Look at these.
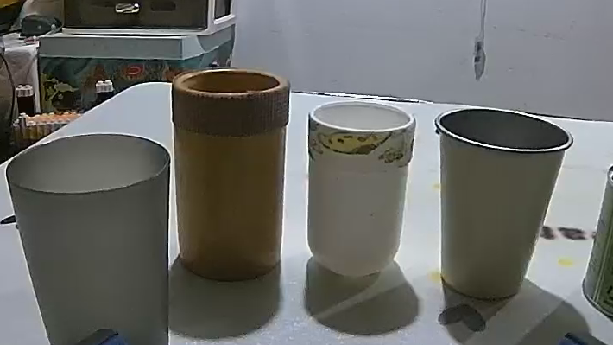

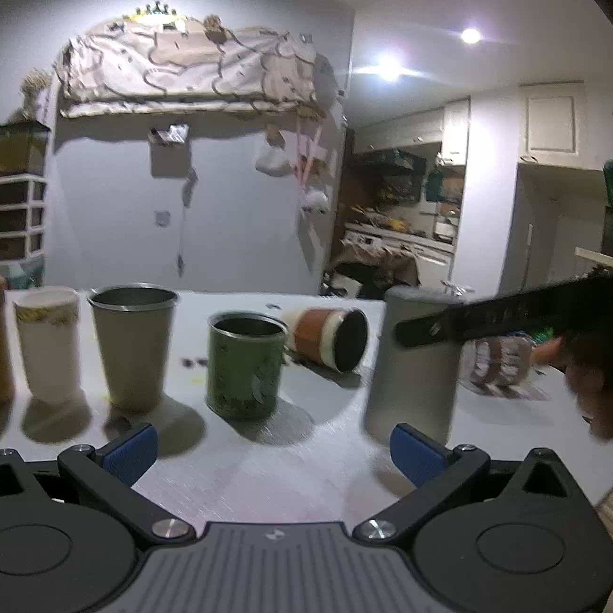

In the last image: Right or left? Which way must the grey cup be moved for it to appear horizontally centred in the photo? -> right
